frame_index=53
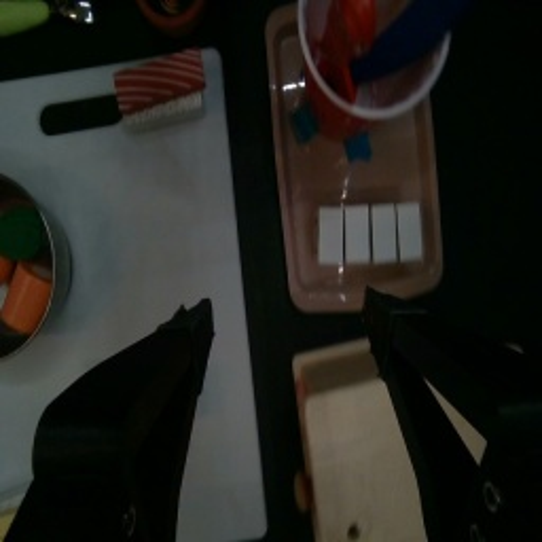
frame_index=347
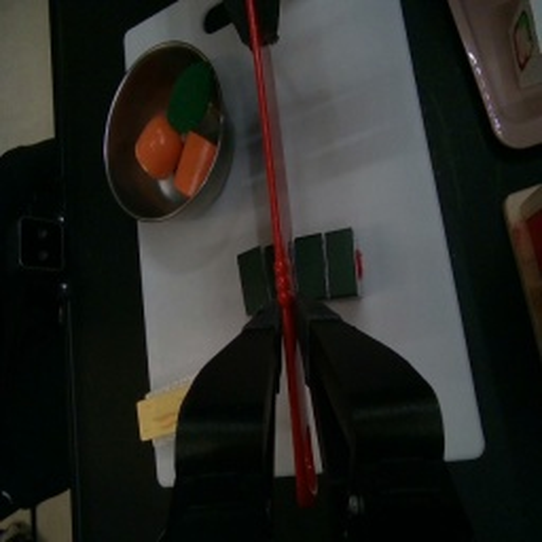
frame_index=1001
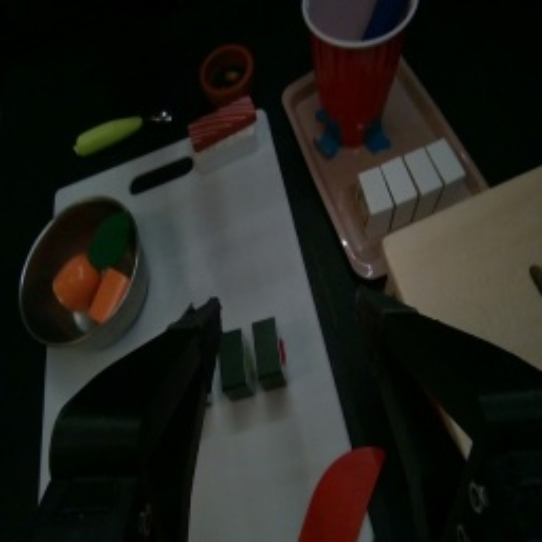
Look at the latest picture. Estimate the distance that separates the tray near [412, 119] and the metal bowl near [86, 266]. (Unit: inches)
~15.1 inches
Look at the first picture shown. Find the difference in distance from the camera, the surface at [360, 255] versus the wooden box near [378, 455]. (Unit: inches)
~3.2 inches
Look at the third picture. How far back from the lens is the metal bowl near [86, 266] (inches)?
~13.2 inches
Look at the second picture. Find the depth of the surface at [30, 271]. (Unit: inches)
~13.3 inches
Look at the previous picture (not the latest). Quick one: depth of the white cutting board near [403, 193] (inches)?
~10.5 inches
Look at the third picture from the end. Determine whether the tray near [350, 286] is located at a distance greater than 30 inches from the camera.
no
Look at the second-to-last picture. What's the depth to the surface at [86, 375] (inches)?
~13.9 inches
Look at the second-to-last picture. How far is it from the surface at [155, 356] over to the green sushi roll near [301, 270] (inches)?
~6.7 inches
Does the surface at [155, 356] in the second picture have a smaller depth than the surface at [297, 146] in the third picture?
yes
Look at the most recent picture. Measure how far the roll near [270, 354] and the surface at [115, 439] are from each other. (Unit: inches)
~8.4 inches
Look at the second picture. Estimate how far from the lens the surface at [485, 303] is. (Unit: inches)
~9.4 inches
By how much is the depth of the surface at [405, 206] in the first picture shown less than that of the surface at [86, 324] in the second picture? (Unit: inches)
2.0 inches
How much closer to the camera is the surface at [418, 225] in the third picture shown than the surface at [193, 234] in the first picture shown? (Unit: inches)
5.0 inches
